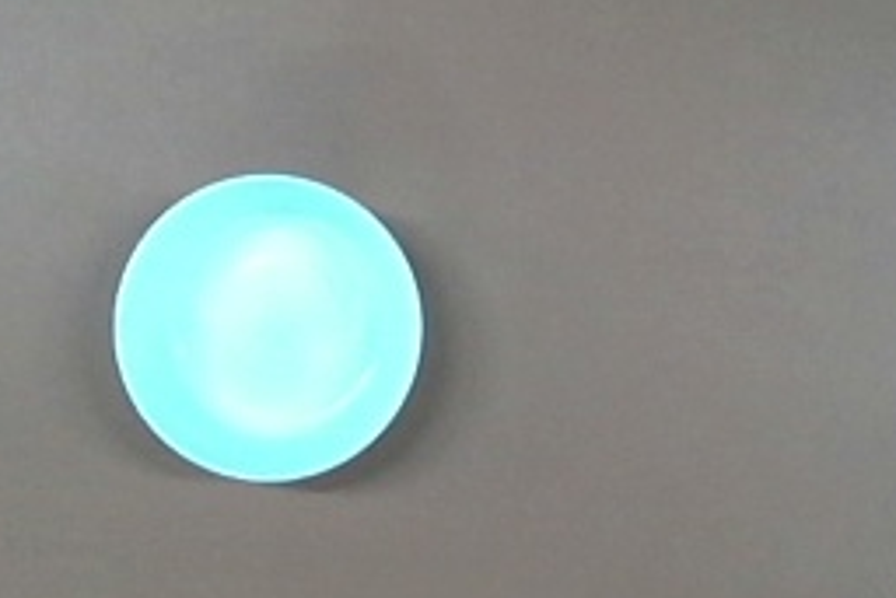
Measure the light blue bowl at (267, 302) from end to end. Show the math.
Real size ≈ 12.3 cm
Edge pixels: (269, 176), (269, 480)
Size in pixels = 480 − 176 = 304 px
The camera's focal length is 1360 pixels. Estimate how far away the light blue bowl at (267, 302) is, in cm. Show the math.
Distance from the camera = focal length × real size ÷ size in pixels = 1360 × 12.3 ÷ 304 = 55.0 cm
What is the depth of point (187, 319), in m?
0.559
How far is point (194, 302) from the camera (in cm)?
56.0
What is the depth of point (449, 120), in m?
0.571
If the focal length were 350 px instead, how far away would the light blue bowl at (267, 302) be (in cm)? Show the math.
Distance from the camera = focal length × real size ÷ size in pixels = 350 × 12.3 ÷ 304 = 14.2 cm
